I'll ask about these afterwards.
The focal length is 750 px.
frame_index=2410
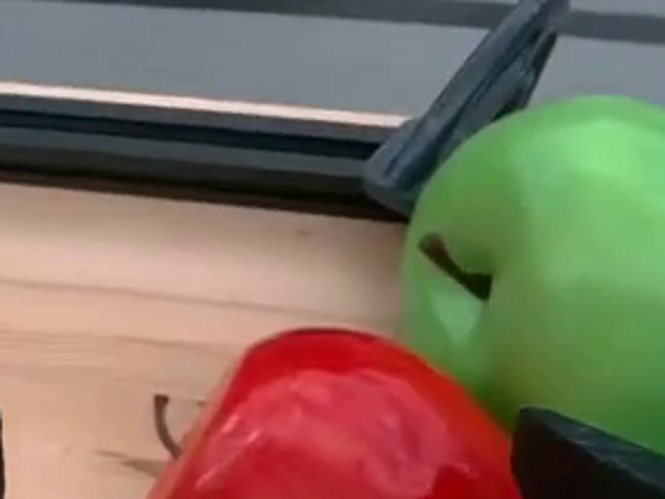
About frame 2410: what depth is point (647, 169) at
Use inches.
6.3in
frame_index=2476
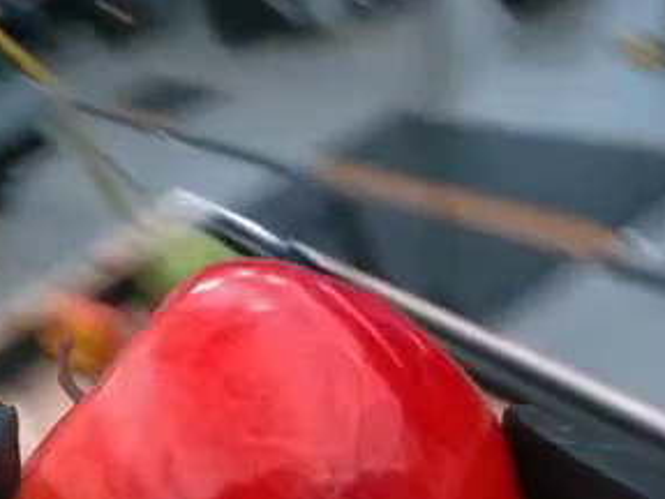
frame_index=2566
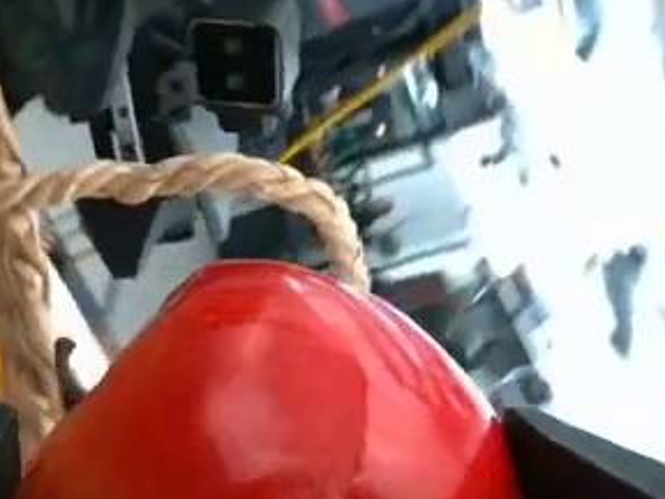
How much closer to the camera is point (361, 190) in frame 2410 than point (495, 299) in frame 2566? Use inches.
163.3in
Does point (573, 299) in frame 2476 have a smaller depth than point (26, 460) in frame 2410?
no
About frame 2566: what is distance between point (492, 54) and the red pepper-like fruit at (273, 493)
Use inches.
177.6in
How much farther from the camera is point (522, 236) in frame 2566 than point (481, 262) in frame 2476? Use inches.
86.6in
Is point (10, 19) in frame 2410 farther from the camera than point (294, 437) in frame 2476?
yes
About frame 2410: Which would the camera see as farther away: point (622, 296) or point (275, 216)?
point (275, 216)
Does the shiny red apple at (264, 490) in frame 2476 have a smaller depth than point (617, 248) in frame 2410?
yes
